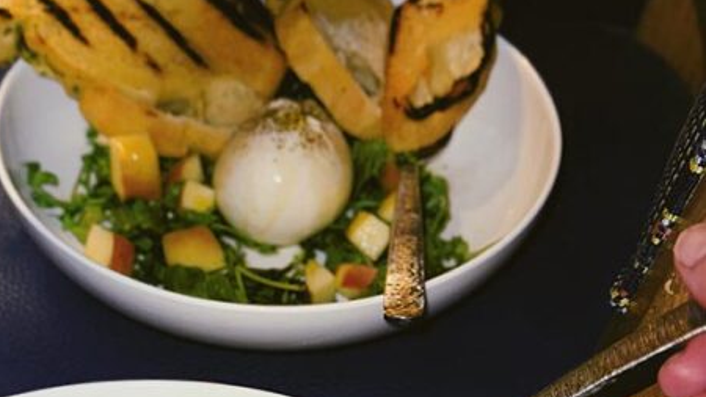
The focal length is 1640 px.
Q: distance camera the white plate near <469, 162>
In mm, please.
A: 703 millimeters.
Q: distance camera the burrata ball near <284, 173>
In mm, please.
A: 646 millimeters.
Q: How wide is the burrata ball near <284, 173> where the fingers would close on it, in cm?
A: 5.7 centimeters.
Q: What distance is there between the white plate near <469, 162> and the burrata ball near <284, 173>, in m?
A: 0.099 meters.
